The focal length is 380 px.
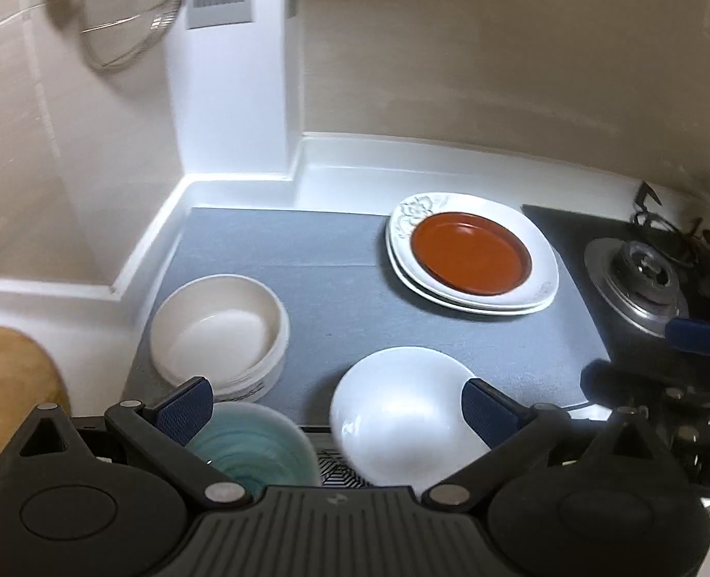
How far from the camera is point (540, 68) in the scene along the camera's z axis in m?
0.484

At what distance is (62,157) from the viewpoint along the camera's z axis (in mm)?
222

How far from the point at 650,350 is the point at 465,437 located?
11.79 inches

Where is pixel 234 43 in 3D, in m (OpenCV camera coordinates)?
(-0.134, -0.279, 0.354)

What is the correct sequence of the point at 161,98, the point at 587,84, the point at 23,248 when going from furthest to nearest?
the point at 587,84 → the point at 161,98 → the point at 23,248

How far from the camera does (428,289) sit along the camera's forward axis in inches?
14.64

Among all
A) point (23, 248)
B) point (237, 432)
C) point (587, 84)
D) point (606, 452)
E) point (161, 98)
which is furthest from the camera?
point (587, 84)

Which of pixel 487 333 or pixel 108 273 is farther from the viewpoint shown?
pixel 487 333

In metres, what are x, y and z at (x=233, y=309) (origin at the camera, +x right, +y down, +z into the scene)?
(-0.115, 0.019, 0.348)

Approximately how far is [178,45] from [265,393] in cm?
39.8

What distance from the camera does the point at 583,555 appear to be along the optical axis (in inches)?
1.53

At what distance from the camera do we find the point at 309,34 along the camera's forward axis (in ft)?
1.526

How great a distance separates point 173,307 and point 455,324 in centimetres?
27.4

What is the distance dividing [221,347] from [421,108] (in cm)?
46.4

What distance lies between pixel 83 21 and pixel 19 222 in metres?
0.195

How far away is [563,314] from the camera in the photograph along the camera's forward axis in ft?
1.290

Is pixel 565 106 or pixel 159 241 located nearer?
pixel 159 241

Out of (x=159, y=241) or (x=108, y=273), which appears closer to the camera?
(x=108, y=273)

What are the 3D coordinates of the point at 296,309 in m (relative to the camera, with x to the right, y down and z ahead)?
(-0.059, 0.021, 0.381)

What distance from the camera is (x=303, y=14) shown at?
44.1 centimetres

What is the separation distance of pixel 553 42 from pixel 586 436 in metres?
0.617

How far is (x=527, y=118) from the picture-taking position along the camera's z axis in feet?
1.806

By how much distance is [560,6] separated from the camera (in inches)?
15.82
